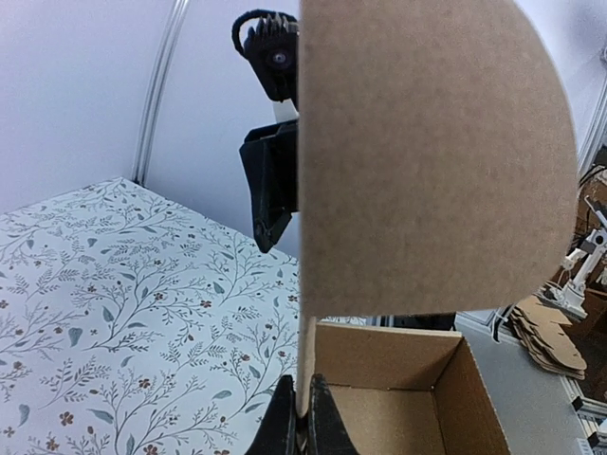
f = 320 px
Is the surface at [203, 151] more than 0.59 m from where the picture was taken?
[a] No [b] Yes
b

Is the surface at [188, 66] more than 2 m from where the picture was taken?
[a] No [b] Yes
a

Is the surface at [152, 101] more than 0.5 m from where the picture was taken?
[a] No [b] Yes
b

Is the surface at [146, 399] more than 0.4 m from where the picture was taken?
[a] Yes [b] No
b

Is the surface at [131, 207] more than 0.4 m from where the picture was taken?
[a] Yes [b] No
a

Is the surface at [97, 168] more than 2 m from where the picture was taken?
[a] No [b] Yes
a

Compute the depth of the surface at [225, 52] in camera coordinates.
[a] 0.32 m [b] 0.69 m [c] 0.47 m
b

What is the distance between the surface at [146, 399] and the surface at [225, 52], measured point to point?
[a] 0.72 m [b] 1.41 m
a

